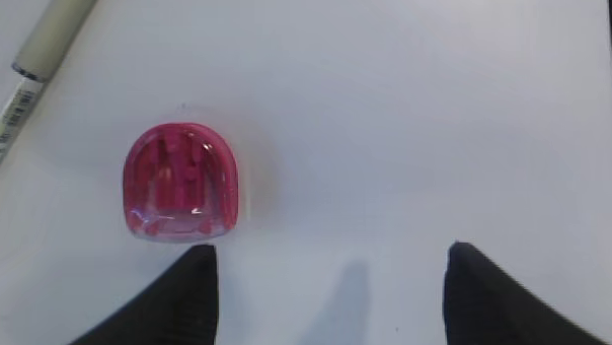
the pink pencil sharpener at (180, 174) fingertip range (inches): 2.9
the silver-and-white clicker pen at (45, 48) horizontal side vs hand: left
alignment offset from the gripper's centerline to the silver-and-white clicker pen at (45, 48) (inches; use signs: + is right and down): [-3.9, -1.7]
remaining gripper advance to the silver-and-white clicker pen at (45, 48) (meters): 0.073
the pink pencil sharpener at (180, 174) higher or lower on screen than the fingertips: higher
